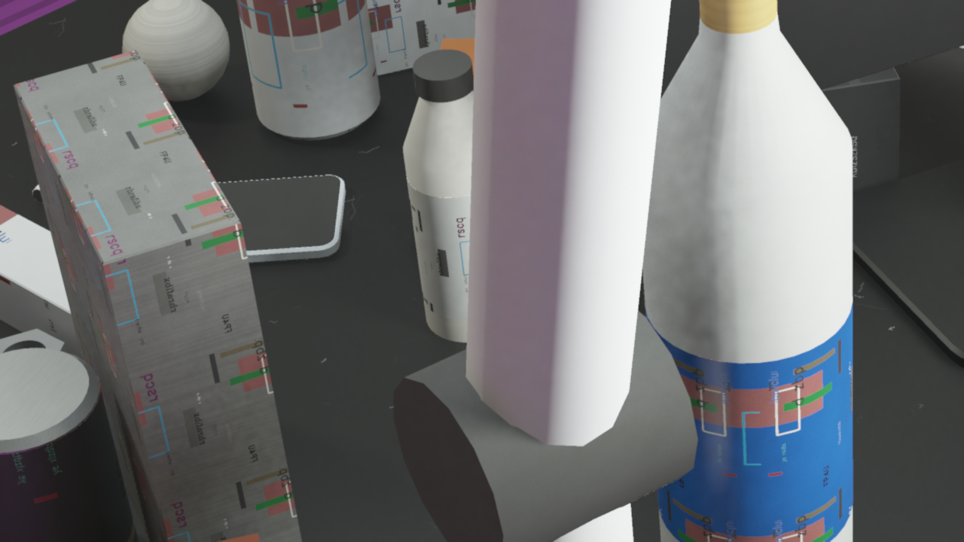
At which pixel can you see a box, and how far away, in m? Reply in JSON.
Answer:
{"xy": [160, 304], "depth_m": 0.980}

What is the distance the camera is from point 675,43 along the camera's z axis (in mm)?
1085

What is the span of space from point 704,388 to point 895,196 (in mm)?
360

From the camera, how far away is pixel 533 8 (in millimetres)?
712

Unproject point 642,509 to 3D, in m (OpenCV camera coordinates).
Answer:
(0.078, 0.115, 1.122)

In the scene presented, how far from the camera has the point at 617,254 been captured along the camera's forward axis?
80.0cm

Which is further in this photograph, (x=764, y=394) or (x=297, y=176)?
(x=297, y=176)

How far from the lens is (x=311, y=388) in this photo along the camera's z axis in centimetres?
122.1

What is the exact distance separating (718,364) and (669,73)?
0.609 feet

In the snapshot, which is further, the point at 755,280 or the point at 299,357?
the point at 299,357

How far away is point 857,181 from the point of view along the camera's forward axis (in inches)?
51.48

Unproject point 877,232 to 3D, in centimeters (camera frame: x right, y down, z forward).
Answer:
(21.6, -2.1, 126.8)

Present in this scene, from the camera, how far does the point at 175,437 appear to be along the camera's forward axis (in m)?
1.021

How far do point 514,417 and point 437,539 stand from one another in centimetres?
27.5

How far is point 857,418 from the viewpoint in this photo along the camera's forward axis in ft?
3.810

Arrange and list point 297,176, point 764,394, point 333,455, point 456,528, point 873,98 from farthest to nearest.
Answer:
point 297,176 → point 873,98 → point 333,455 → point 764,394 → point 456,528

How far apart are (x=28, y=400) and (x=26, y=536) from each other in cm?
6.3

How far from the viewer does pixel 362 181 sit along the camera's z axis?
137.4cm
